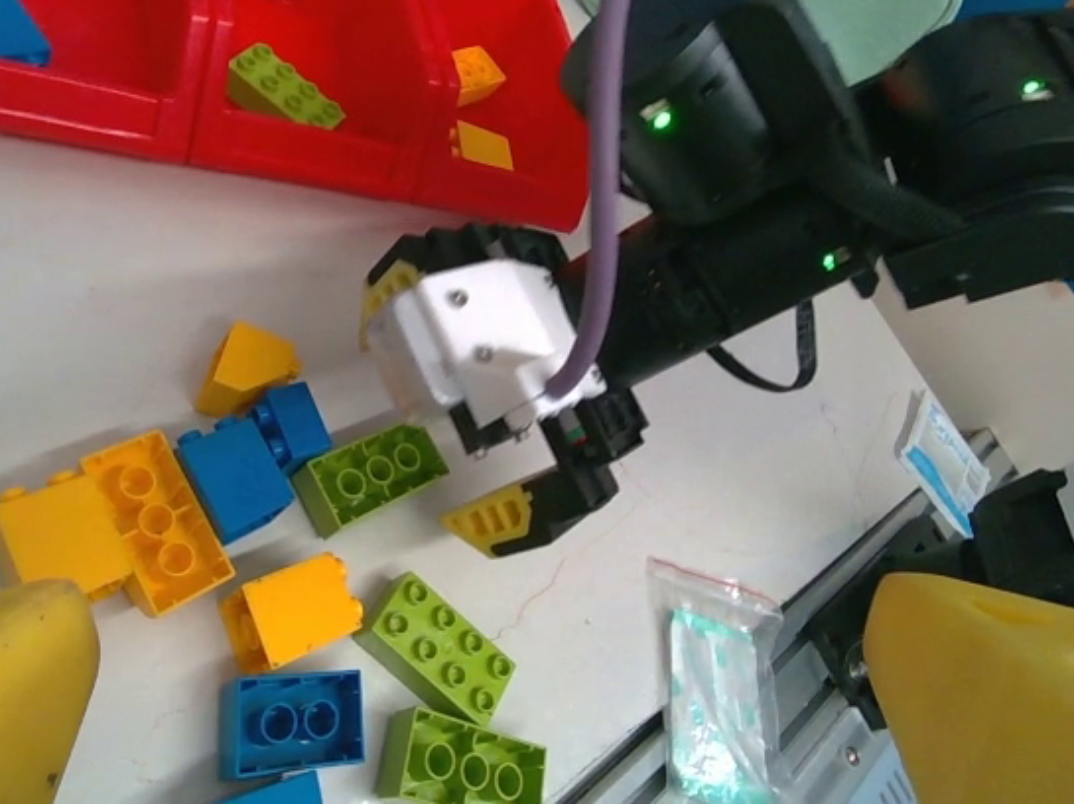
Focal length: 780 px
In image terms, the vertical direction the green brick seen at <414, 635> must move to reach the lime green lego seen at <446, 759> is down.
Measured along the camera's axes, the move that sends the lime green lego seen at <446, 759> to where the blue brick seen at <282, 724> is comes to 0.06 meters left, 0.02 meters up and 0.02 meters back.
